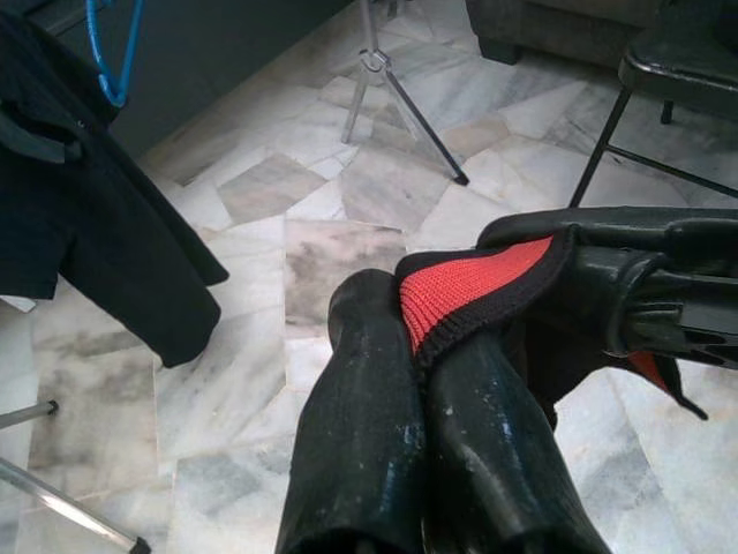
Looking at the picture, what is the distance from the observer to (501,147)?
1.218 meters

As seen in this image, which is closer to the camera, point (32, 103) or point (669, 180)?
point (32, 103)

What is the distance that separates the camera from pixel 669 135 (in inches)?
44.11

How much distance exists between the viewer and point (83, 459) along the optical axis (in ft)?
3.128

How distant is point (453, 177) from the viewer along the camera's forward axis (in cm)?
118.8

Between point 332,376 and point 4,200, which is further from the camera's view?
point 4,200

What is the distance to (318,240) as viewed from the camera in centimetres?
117.2

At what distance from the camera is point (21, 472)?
754 mm

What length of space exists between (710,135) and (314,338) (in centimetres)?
104.9

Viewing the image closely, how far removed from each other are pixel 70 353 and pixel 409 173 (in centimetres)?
95.7

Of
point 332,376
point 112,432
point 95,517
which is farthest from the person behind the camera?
point 112,432

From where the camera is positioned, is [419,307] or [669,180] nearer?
[419,307]

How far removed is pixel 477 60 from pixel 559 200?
62.8 centimetres

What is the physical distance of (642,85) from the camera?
73.5cm

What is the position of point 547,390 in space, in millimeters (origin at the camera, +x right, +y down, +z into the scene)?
(50, 30, 131)

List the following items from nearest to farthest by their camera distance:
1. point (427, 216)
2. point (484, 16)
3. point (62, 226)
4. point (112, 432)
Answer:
point (62, 226) → point (112, 432) → point (427, 216) → point (484, 16)

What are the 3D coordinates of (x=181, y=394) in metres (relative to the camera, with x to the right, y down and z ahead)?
(-0.410, 0.237, 0.994)

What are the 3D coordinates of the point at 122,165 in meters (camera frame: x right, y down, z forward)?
(-0.384, -0.183, 0.706)

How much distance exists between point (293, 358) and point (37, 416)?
1.810 ft

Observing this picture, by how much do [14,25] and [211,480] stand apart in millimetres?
776

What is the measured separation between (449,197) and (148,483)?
0.911m

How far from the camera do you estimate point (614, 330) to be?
0.350ft

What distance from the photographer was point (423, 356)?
66mm
